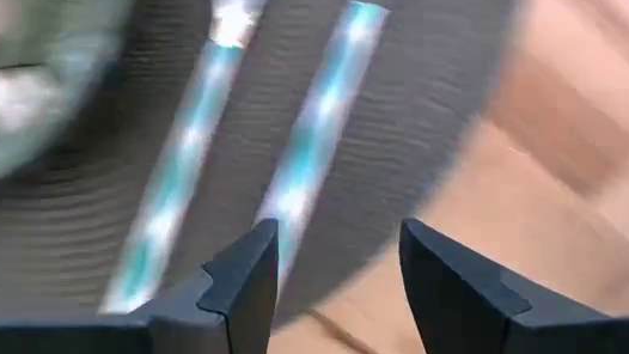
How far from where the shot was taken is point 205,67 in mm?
140

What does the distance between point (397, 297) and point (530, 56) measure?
0.323 feet

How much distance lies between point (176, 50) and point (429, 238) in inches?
4.30

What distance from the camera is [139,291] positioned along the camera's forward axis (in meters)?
0.151

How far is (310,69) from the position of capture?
0.451 ft

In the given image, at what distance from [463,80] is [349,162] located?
1.91 inches

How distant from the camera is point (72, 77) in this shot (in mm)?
142

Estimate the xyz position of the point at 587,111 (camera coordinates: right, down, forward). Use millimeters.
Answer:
(94, -22, 134)

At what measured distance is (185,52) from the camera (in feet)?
0.457

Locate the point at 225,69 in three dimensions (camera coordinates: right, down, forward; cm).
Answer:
(-3.2, -3.9, 13.9)

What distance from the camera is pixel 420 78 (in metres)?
0.136

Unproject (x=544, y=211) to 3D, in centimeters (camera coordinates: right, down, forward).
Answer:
(8.3, 1.2, 14.1)

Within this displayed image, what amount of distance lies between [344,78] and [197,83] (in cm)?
5.4

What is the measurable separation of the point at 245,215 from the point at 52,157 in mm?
80

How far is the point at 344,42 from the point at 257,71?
3.3 centimetres

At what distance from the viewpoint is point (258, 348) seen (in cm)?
7.9

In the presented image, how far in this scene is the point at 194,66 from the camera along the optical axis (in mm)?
140

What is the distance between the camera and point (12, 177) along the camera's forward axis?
151 millimetres
